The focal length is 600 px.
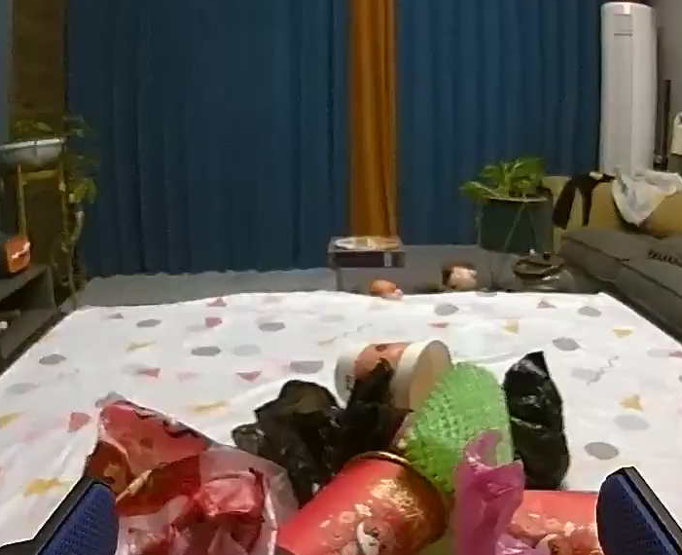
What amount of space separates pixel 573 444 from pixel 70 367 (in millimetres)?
491

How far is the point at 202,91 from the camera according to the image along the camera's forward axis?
3.224 meters

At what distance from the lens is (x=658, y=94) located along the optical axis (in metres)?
3.215

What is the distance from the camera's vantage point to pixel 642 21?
2.920m

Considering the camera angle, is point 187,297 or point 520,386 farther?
point 187,297

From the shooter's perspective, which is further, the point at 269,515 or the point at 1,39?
the point at 1,39

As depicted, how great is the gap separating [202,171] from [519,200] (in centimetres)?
225.9

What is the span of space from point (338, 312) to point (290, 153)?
272.2 centimetres

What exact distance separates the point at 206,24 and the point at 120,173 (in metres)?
0.998

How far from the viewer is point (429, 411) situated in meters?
0.306

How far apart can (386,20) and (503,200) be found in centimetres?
212.0

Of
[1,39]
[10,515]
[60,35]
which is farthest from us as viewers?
[60,35]

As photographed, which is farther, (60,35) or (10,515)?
(60,35)

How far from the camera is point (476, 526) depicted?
160 mm

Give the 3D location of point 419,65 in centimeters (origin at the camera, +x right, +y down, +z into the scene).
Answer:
(44.7, -123.0, 327.0)

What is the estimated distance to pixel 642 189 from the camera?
260.9cm

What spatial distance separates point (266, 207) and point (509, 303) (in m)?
2.748

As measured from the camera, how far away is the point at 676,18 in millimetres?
2935

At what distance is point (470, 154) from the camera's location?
3.404 m

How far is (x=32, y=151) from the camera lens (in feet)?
6.852

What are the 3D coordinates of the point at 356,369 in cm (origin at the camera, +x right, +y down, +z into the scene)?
(1.2, 7.2, 46.5)

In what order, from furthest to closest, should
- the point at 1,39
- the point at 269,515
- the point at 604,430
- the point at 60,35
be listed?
the point at 60,35 → the point at 1,39 → the point at 604,430 → the point at 269,515

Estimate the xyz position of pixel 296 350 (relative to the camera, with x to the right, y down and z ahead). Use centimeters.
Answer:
(-4.7, 7.6, 62.2)
